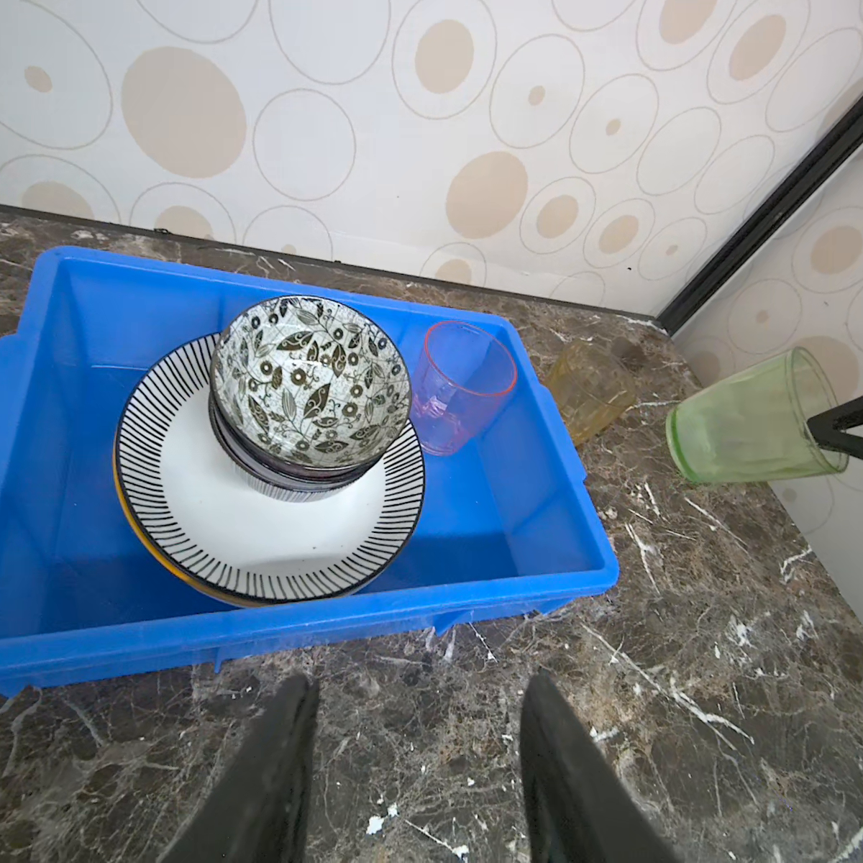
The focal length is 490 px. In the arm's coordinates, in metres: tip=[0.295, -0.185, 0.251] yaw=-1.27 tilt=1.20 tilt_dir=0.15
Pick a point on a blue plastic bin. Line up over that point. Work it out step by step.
Blue plastic bin: pixel (60, 606)
Where the gripper would land: (247, 816)
Offset right in the image ≈ -0.127 m
Offset up in the image ≈ 0.090 m
Image right, in the arm's axes = (cos(yaw), sin(yaw)) = (cos(-1.27), sin(-1.27)) = (0.296, -0.955)
Image up, in the arm's axes = (-sin(yaw), cos(yaw)) = (0.955, 0.296)
Move = offset right · image right + offset up · image up = -0.127 · (0.296, -0.955) + 0.090 · (0.955, 0.296) = (0.048, 0.148) m
Target = tip + move = (0.295, -0.185) + (0.048, 0.148) = (0.343, -0.037) m
Length of the move = √(0.048² + 0.148²) = 0.156 m
Lined up before the move (within 0.02 m)? 0.156 ≥ 0.02, so no
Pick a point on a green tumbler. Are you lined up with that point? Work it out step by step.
Green tumbler: pixel (736, 429)
Where the gripper would land: (247, 816)
Offset right in the image ≈ 0.280 m
Offset up in the image ≈ 0.206 m
Image right, in the arm's axes = (cos(yaw), sin(yaw)) = (cos(-1.27), sin(-1.27)) = (0.296, -0.955)
Image up, in the arm's axes = (-sin(yaw), cos(yaw)) = (0.955, 0.296)
Move = offset right · image right + offset up · image up = 0.280 · (0.296, -0.955) + 0.206 · (0.955, 0.296) = (0.280, -0.206) m
Target = tip + move = (0.295, -0.185) + (0.280, -0.206) = (0.575, -0.391) m
Length of the move = √(0.280² + (-0.206)²) = 0.348 m
Lined up (within 0.02 m)? 0.348 ≥ 0.02, so no
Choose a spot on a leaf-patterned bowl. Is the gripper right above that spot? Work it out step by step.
Leaf-patterned bowl: pixel (309, 372)
Where the gripper would land: (247, 816)
Offset right in the image ≈ -0.019 m, ignoring height (the point only appears right of the landing spot because of the viewpoint)
Offset up in the image ≈ 0.227 m
Image right, in the arm's axes = (cos(yaw), sin(yaw)) = (cos(-1.27), sin(-1.27)) = (0.296, -0.955)
Image up, in the arm's axes = (-sin(yaw), cos(yaw)) = (0.955, 0.296)
Move = offset right · image right + offset up · image up = -0.019 · (0.296, -0.955) + 0.227 · (0.955, 0.296) = (0.211, 0.085) m
Target = tip + move = (0.295, -0.185) + (0.211, 0.085) = (0.506, -0.100) m
Length of the move = √(0.211² + 0.085²) = 0.227 m
Lined up (within 0.02 m)? 0.227 ≥ 0.02, so no
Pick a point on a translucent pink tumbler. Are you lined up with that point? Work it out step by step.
Translucent pink tumbler: pixel (457, 421)
Where the gripper would land: (247, 816)
Offset right in the image ≈ 0.109 m
Offset up in the image ≈ 0.248 m
Image right, in the arm's axes = (cos(yaw), sin(yaw)) = (cos(-1.27), sin(-1.27)) = (0.296, -0.955)
Image up, in the arm's axes = (-sin(yaw), cos(yaw)) = (0.955, 0.296)
Move = offset right · image right + offset up · image up = 0.109 · (0.296, -0.955) + 0.248 · (0.955, 0.296) = (0.269, -0.031) m
Target = tip + move = (0.295, -0.185) + (0.269, -0.031) = (0.564, -0.216) m
Length of the move = √(0.269² + (-0.031)²) = 0.271 m
Lined up (within 0.02 m)? 0.271 ≥ 0.02, so no
